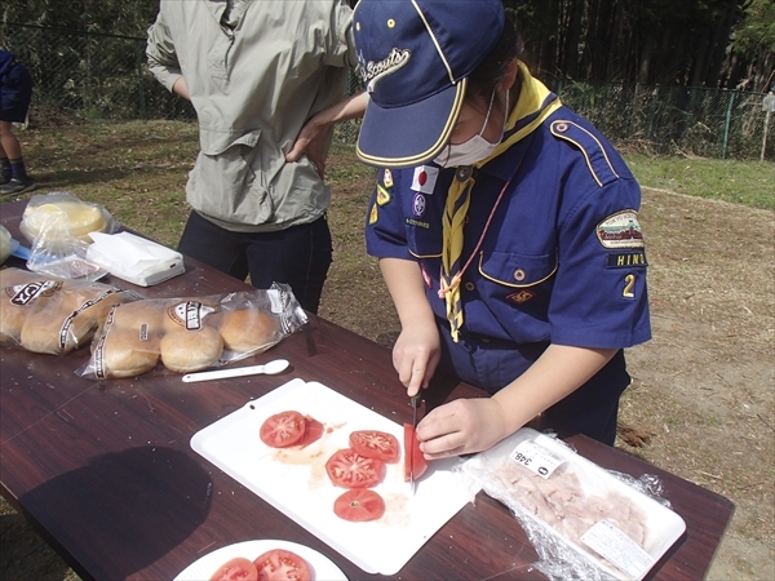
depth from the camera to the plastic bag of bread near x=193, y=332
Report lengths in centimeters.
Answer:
From the lens, the plastic bag of bread near x=193, y=332 is about 136.0cm away.
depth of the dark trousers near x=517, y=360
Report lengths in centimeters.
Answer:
From the lens, the dark trousers near x=517, y=360 is about 131.5cm away.
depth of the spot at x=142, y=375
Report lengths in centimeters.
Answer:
From the lens, the spot at x=142, y=375 is about 133.2cm away.
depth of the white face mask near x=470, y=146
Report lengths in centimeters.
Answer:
From the lens, the white face mask near x=470, y=146 is about 116.3cm away.
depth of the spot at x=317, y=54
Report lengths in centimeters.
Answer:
From the lens, the spot at x=317, y=54 is about 159.6cm away.
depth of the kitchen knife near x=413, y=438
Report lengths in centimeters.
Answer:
From the lens, the kitchen knife near x=413, y=438 is about 117.4cm away.
